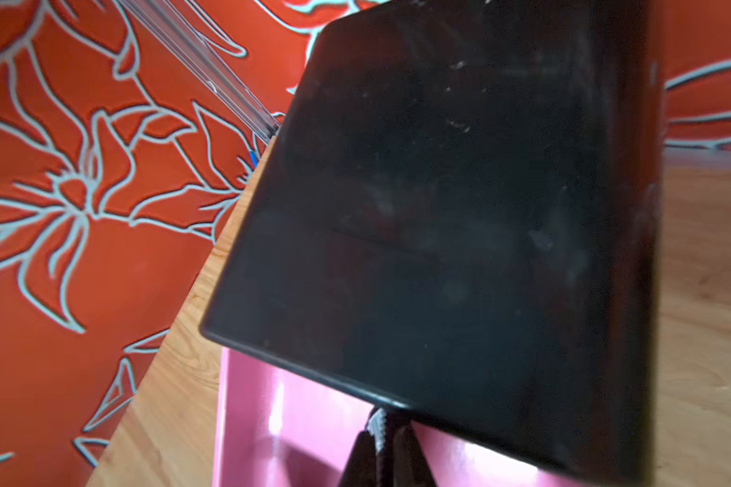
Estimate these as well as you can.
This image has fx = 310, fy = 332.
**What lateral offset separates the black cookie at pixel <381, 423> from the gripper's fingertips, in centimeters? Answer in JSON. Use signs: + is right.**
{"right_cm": -0.2}

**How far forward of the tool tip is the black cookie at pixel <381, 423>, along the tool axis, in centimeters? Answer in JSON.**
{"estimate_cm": 0.6}

